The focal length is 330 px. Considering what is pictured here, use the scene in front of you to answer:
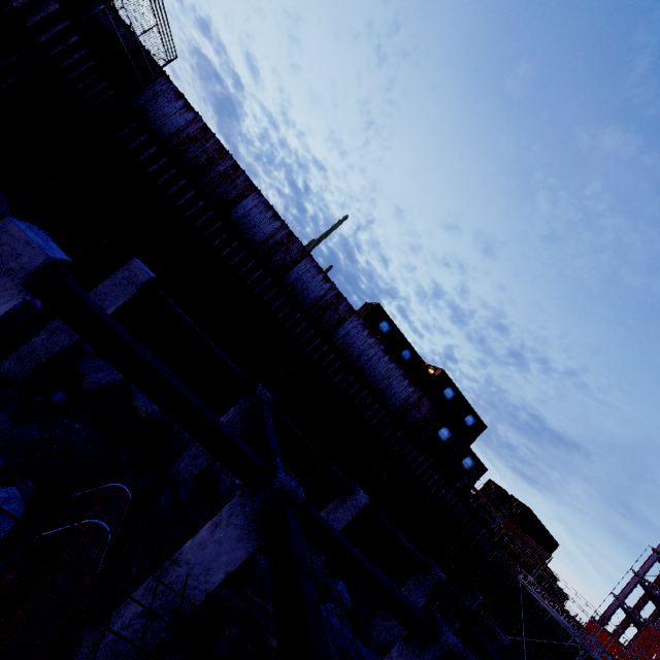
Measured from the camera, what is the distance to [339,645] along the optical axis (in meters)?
8.31

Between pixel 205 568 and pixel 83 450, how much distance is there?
5.56m

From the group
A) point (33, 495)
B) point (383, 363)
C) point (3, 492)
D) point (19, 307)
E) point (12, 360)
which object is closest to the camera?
point (3, 492)

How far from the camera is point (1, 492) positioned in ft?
19.5

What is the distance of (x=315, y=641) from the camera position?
2977 mm

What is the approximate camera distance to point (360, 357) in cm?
1852

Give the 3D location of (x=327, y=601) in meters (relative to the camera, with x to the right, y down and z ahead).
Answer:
(-0.10, 10.05, 12.21)

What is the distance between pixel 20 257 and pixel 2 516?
192 inches

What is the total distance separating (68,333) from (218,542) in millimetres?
6908

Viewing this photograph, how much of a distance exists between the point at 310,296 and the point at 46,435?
39.0 feet

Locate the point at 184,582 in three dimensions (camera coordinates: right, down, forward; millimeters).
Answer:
(-2225, 3844, 5031)

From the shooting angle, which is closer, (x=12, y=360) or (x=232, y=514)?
(x=232, y=514)

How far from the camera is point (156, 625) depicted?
4.99 meters

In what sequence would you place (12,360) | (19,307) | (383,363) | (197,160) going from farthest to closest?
(383,363) → (197,160) → (19,307) → (12,360)

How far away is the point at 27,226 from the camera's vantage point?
4.27 meters

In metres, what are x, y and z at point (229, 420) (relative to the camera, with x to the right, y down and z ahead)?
(-3.02, 2.71, 9.90)

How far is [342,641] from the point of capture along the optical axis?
27.6 feet

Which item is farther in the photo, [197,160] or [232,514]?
[197,160]

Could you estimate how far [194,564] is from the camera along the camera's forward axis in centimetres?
504

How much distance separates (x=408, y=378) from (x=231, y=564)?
1560cm

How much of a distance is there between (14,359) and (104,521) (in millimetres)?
4927

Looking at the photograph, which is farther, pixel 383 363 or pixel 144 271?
pixel 383 363

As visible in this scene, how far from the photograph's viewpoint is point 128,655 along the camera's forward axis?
493 cm
